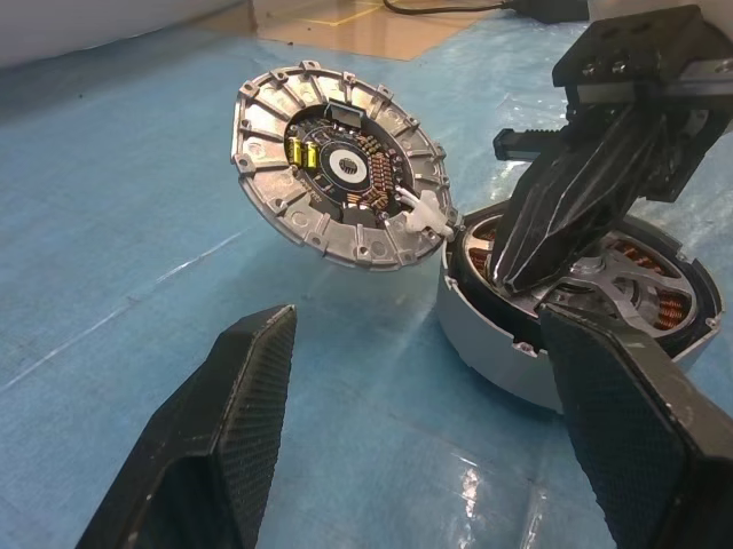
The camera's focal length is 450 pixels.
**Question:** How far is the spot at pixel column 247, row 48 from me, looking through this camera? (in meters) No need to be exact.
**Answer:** About 0.52 m.

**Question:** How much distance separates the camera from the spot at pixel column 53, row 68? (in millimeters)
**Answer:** The spot at pixel column 53, row 68 sits about 460 mm away.

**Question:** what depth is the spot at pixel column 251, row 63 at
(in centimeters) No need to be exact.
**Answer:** It's roughly 48 cm from the lens.

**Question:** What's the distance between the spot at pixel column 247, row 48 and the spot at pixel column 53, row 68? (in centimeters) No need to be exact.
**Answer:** Looks like 20 cm.

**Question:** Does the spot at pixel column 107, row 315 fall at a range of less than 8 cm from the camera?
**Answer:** no

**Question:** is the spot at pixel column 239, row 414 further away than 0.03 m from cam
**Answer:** yes

